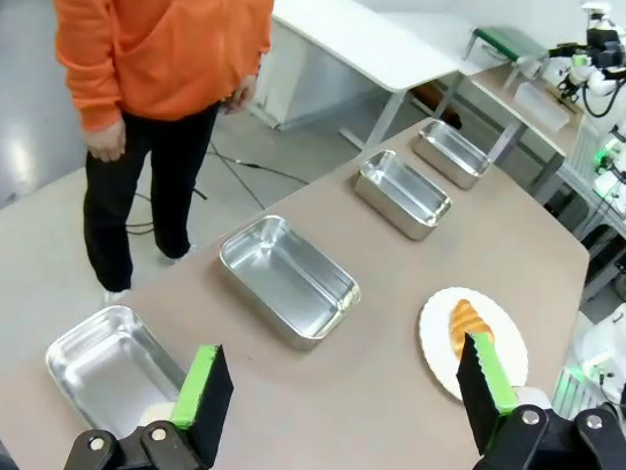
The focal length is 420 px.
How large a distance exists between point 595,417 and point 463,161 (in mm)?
1003

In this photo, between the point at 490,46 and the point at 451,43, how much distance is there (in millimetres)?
471

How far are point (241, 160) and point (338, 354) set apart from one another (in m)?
1.626

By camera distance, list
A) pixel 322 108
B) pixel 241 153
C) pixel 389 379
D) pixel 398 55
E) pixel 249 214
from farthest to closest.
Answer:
pixel 322 108 → pixel 241 153 → pixel 249 214 → pixel 398 55 → pixel 389 379

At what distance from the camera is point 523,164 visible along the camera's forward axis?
297.4 cm

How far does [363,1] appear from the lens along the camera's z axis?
201.9 centimetres

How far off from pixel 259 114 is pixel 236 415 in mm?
2114

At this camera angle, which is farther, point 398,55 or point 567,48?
point 398,55

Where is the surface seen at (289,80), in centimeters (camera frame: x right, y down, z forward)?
(-12.6, -82.6, 212.5)

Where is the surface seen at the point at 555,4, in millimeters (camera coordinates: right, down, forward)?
(1707, -1632, 2272)

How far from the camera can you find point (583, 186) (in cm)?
145.5

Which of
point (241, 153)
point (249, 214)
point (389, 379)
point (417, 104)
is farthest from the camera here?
point (417, 104)

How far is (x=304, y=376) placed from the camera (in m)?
0.531

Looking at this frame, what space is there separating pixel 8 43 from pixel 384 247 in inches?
115.34

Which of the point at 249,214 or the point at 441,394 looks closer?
the point at 441,394

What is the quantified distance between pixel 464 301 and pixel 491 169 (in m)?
0.532

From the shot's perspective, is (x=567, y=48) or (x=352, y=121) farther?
(x=352, y=121)

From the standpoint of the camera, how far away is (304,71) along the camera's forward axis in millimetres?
2077

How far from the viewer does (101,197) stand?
40.28 inches

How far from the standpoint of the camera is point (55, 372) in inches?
15.44

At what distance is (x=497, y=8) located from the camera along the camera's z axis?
2.556 meters

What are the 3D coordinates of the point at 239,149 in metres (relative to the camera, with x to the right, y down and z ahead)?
(-0.377, -0.443, 2.104)

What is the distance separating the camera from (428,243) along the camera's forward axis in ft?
2.563
